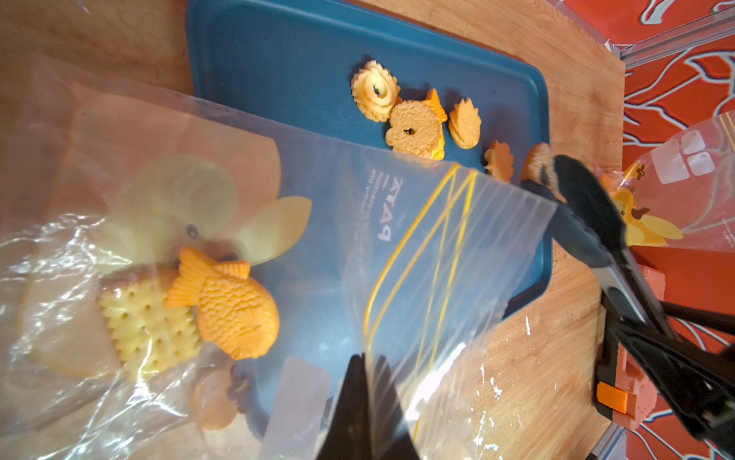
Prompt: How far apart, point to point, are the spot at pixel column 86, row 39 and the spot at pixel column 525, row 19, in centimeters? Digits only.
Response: 41.3

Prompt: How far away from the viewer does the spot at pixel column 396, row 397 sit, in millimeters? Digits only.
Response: 76

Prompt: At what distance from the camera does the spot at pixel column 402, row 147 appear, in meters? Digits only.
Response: 0.201

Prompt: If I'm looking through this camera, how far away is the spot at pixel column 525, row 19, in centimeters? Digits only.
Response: 32.1

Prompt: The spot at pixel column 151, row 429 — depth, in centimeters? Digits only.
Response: 13.4

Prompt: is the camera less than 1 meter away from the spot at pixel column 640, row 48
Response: yes

